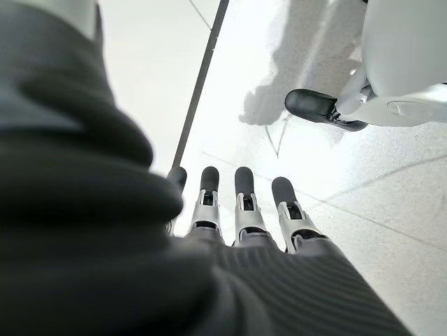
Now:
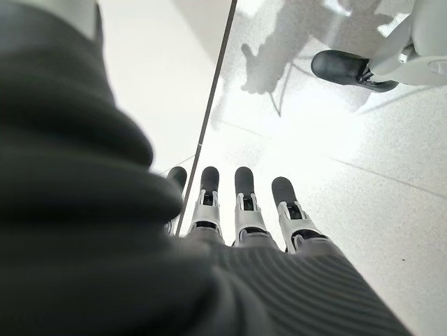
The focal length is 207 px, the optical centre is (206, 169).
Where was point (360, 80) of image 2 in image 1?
[330, 118]
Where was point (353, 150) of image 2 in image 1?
[328, 187]
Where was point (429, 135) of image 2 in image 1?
[402, 176]
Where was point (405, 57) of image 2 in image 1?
[364, 97]
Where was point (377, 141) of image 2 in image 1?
[351, 179]
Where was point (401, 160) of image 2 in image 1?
[376, 200]
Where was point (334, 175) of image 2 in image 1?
[310, 212]
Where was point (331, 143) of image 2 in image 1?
[305, 179]
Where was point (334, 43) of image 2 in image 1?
[306, 83]
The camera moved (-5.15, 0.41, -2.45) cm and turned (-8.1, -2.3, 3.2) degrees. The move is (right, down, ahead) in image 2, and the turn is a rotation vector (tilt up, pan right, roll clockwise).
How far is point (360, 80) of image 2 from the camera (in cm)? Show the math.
Match in image 1: (330, 118)
Lens distortion: small
Corrected for the turn = (330, 118) rotated by (8.1, 2.3, -3.2) degrees = (344, 76)
Parallax in x = 344 − 360 = -16 px
Pixels from centre = 344 − 206 = 138 px
Depth = (focal length × move right − pixels from centre × move ahead) / parallax = (207 × (-5.15) − 138 × (-2.45)) / (-16) = (-1066.05 − (-338.1)) / (-16) = -727.95 / (-16) = 45.5 cm
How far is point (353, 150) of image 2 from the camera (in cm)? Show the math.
Match in image 1: (328, 187)
Lens distortion: small
Corrected for the turn = (328, 187) rotated by (8.1, 2.3, -3.2) degrees = (339, 151)
Parallax in x = 339 − 353 = -14 px
Pixels from centre = 339 − 206 = 133 px
Depth = (focal length × move right − pixels from centre × move ahead) / parallax = (207 × (-5.15) − 133 × (-2.45)) / (-14) = (-1066.05 − (-325.85)) / (-14) = -740.2 / (-14) = 52.9 cm
